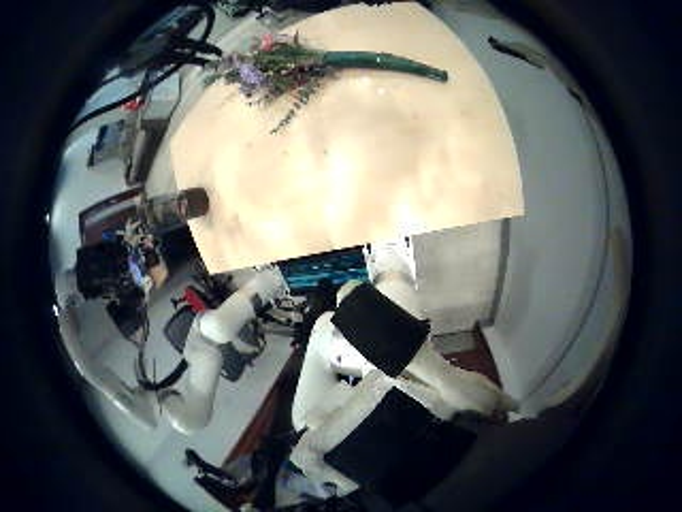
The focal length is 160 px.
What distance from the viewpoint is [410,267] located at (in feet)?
1.340

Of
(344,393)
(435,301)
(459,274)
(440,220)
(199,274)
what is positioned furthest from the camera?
(199,274)

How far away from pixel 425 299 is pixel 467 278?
0.390 m

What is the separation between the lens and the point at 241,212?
47.7cm

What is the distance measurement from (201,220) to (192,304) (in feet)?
5.954

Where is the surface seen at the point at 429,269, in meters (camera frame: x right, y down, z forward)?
(0.703, 0.132, 1.098)

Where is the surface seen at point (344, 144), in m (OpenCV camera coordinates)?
(0.019, -0.242, 0.317)

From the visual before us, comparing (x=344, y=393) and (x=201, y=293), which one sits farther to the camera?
(x=201, y=293)

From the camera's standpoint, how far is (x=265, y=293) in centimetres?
52.7

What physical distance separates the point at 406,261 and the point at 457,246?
0.870 metres

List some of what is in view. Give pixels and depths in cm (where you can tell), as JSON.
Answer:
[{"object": "table", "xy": [363, 171], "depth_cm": 33.2}, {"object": "bouquet", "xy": [299, 69]}]

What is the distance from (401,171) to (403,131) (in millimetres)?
90

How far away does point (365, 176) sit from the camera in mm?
334

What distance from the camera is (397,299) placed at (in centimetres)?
23.8

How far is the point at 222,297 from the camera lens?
6.572ft

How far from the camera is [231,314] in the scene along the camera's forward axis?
395mm

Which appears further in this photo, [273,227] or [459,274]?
[459,274]

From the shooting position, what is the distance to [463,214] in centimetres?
29.9
